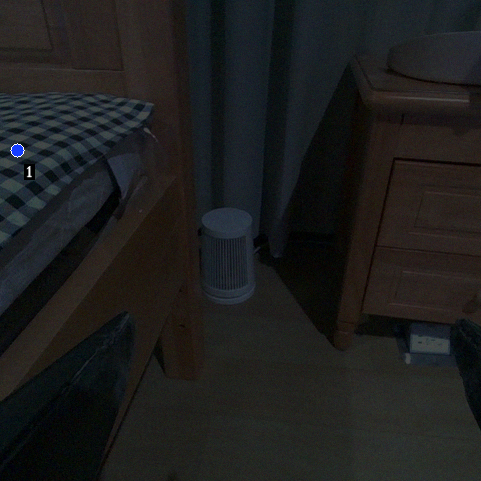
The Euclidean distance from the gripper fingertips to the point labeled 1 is 271mm.
